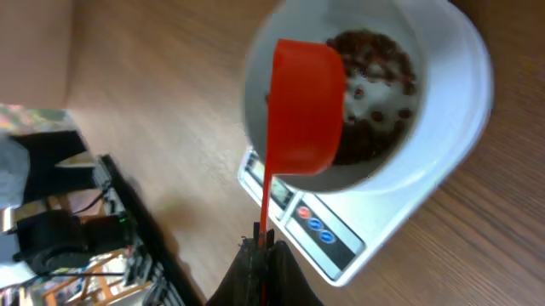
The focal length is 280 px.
How far away does the surface at (298, 200) sit from the point where this was shot?
25.3 centimeters
Can you estimate how far the surface at (271, 286) is from the surface at (90, 120)?
76.0 centimeters
How far from the camera would you say the surface at (352, 212) is?
21.6 centimeters
Which object lies further away from the lens, the surface at (90, 120) or the surface at (272, 114)?
The surface at (90, 120)
is the surface at (324, 125) further away than 4 centimeters from cam
Write 1 for yes and 0 for no.
1
Please tell me the depth of the surface at (271, 286) as seen from the camera.
7.4 centimeters
Check whether the distance from the camera to the surface at (409, 119) exceeds 40 centimeters. Write 1 for yes and 0 for no.
0
If I drew a straight line from the surface at (352, 212) to the surface at (324, 125), how long would it be?
13.6 centimeters
